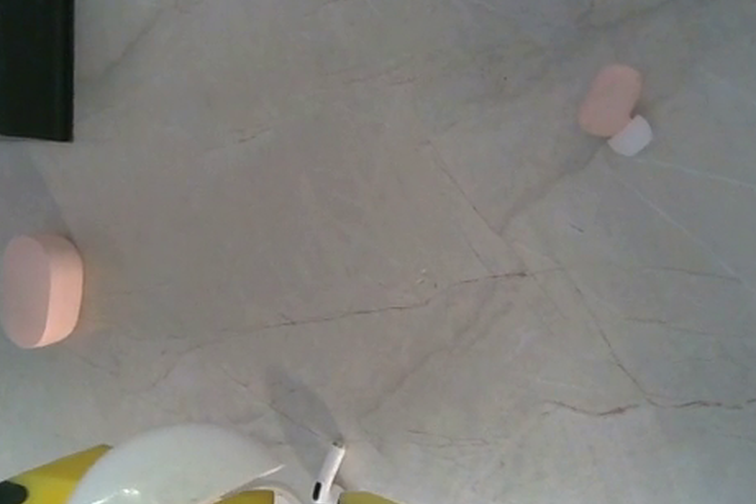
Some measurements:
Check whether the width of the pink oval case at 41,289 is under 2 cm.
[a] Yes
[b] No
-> b
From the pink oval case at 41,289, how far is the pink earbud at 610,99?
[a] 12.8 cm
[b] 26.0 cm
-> b
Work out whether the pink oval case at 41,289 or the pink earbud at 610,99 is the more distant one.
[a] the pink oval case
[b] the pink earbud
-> a
